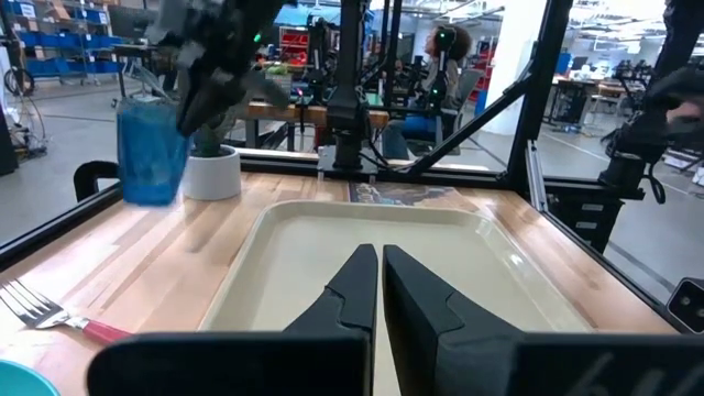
1. Turning the image 90 degrees counterclockwise, in which half would the blue cup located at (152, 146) land, top or bottom? Format: JSON
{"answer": "bottom"}
2. To drag the blue cup away from the centre of the photo, which way should it be pulled, right or left? Format: JSON
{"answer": "left"}
